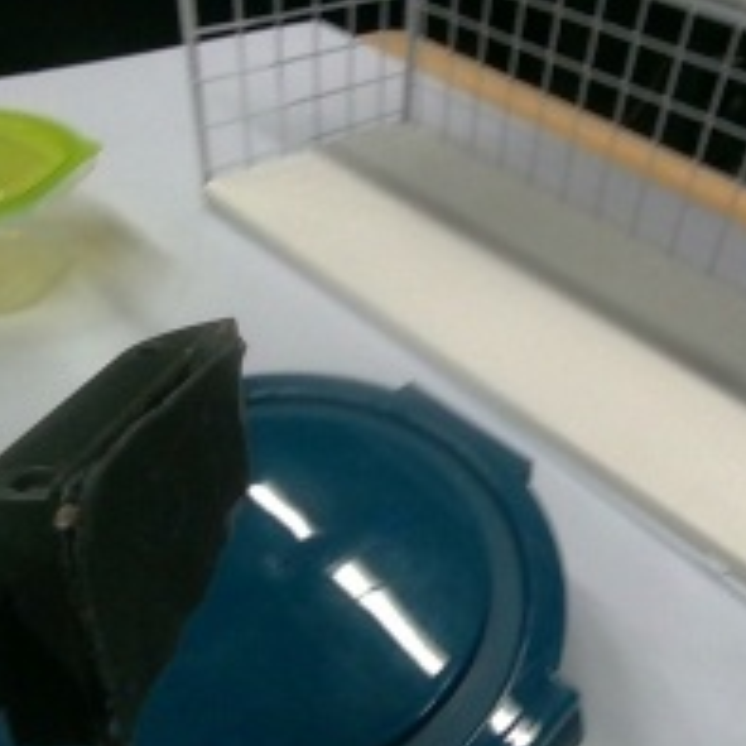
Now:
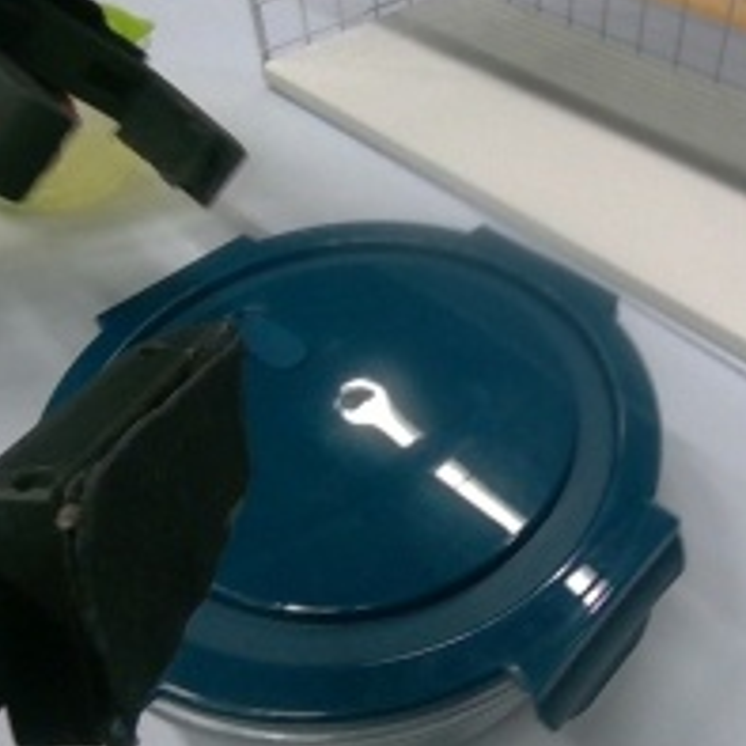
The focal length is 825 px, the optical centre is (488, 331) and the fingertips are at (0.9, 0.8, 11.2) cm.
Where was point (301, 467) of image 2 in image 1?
[232, 601]
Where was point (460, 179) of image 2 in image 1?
[386, 315]
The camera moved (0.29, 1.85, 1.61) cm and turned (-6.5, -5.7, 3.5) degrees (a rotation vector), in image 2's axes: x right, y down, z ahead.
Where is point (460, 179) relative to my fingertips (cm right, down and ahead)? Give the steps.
In image 1: (386, 315)
Lens distortion: small
Corrected for the turn = (386, 315) rotated by (6.5, 5.7, -3.5) degrees = (464, 225)
Shift in y = 225 − 179 = 46 px
Pixels from centre = 225 − 331 = -106 px
Depth = (focal length × move down − pixels from centre × move ahead) / shift = (825 × 1.85 − (-106) × 1.61) / 46 = (1526.25 − (-170.66)) / 46 = 1696.91 / 46 = 36.9 cm
Right of the camera = (x − centre x) × depth / focal length = (460 − 488) × 36.9 / 825 = -1.3 cm
Down from the camera = (y − centre y) × depth / focal length = (179 − 331) × 36.9 / 825 = -6.8 cm
From the fingertips = (right, down, depth) − fingertips = (-1.3, -6.8, 36.9) − (0.9, 0.8, 11.2) = (-2.2, -7.6, 25.7) cm
Between the fingers? no
